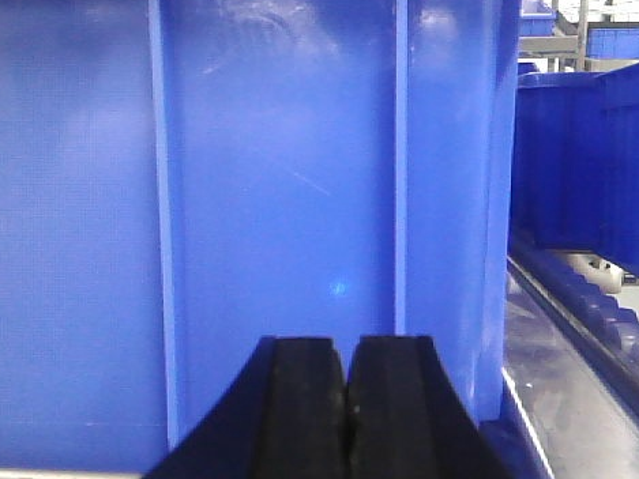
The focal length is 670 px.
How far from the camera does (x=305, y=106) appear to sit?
186 millimetres

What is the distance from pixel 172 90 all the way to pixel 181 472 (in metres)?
0.128

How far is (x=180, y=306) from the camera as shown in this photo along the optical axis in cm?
19.9

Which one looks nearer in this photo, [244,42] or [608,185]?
[244,42]

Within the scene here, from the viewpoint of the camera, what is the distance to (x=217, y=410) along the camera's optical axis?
91mm

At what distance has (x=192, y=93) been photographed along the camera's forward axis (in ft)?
0.607

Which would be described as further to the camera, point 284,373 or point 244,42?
point 244,42

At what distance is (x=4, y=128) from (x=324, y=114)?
0.095 meters

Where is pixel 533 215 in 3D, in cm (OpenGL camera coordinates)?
(21.4, 2.4, -66.9)

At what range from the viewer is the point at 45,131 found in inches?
7.62

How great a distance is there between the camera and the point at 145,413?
22.5 centimetres

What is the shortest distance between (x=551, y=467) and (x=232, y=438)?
18.9 centimetres

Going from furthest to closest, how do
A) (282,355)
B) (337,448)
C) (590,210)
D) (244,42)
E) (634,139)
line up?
(590,210), (634,139), (244,42), (282,355), (337,448)

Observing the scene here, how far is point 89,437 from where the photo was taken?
0.754 ft

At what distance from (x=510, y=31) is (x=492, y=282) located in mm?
79

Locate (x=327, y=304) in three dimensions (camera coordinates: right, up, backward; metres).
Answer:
(0.003, -0.020, -0.206)

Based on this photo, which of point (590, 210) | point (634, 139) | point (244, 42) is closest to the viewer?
point (244, 42)

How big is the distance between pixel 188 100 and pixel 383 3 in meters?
0.060

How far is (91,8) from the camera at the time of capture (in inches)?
7.23

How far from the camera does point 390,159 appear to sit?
7.44 inches

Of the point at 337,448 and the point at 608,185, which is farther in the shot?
the point at 608,185

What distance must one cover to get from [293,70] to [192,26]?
0.097 ft

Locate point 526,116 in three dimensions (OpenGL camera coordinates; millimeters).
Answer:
(191, 113, -610)
